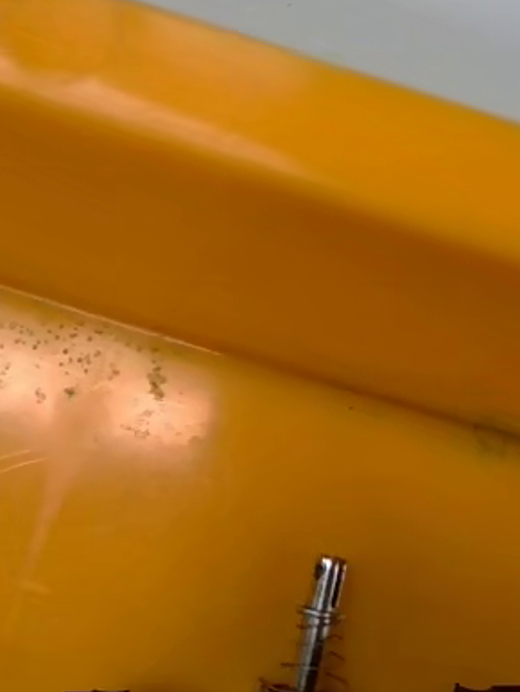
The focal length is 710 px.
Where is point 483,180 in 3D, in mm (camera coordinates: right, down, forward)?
(23, -17, 72)

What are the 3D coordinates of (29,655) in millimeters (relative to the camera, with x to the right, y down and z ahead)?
(-40, 53, 121)

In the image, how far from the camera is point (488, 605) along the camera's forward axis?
12.4 centimetres

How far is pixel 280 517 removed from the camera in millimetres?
127

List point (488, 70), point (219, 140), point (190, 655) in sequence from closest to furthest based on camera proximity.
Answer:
point (219, 140) → point (190, 655) → point (488, 70)

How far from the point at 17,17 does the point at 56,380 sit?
71 mm

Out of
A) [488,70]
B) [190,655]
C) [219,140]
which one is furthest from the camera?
[488,70]

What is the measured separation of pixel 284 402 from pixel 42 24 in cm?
7.7

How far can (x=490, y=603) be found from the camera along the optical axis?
12.5cm

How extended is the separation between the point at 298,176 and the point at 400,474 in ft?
0.243

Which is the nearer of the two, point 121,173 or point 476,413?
point 121,173

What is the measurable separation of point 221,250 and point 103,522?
60mm

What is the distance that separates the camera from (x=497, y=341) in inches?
3.64

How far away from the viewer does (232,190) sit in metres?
0.077

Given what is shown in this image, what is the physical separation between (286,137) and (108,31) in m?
0.022

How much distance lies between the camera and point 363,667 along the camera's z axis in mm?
121

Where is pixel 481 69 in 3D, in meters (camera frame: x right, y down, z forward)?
(0.049, -0.061, 0.154)

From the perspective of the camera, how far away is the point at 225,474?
129 mm

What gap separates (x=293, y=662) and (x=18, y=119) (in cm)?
9.6

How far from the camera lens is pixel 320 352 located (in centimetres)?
11.8

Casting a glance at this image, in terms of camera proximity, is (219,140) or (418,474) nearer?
(219,140)

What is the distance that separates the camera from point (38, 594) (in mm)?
123

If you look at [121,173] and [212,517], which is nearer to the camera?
[121,173]
